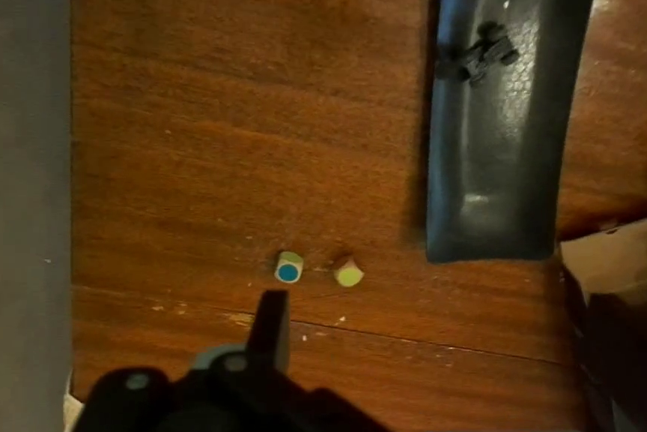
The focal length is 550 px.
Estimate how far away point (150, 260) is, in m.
0.458
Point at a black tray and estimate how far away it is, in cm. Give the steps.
Location: (498, 160)
Edge pixels: (428, 117), (567, 125)
Span in the image = sqrt((567 - 428)^2 + (125 - 117)^2) = 139 px
Actual span ≈ 10.3 cm
Distance from the camera = focal length * actual span / span in the image = 550 * 10.3 / 139 = 40.8 cm
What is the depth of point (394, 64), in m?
0.391
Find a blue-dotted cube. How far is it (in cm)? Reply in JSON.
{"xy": [290, 267], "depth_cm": 44.7}
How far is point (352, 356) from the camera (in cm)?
51.3
